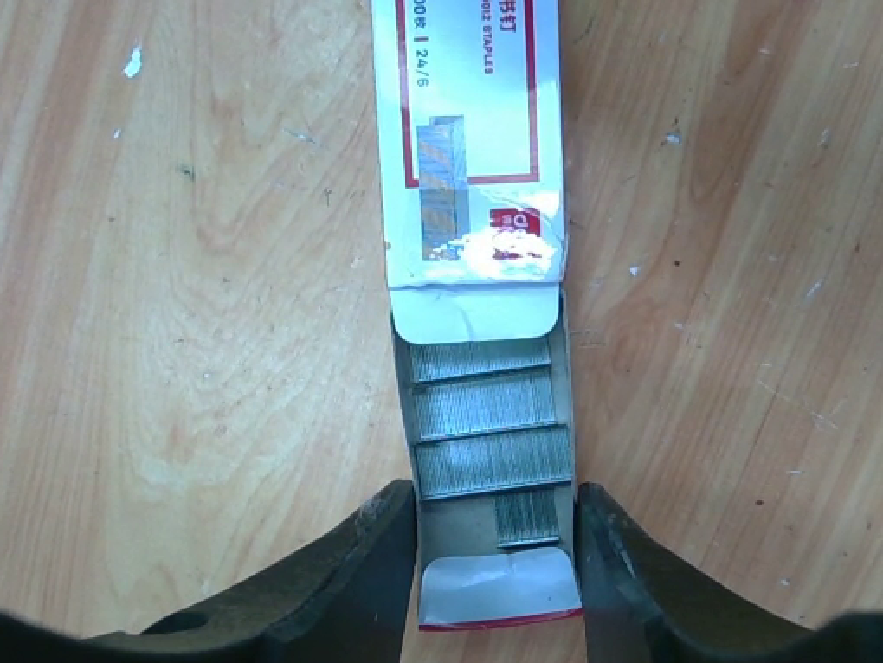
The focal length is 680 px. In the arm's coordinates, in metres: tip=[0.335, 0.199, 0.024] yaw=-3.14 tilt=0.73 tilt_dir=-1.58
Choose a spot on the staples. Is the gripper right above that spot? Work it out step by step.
Staples: at (483, 433)
Going straight down, the gripper lands at: (495, 496)
Offset right in the picture ≈ -0.002 m
Offset up in the picture ≈ 0.015 m
Picture right, in the arm's axes = (cos(yaw), sin(yaw)) = (cos(-3.14), sin(-3.14)) = (-1.000, -0.002)
Picture up, in the arm's axes = (-sin(yaw), cos(yaw)) = (0.002, -1.000)
Move = offset right × picture right + offset up × picture up = -0.002 × (-1.000, -0.002) + 0.015 × (0.002, -1.000) = (0.002, -0.015) m
New position = tip + move = (0.335, 0.199) + (0.002, -0.015) = (0.337, 0.184) m
Distance to move = √(0.002² + (-0.015)²) = 0.015 m
Lined up (within 0.02 m)? 0.015 < 0.02, so yes
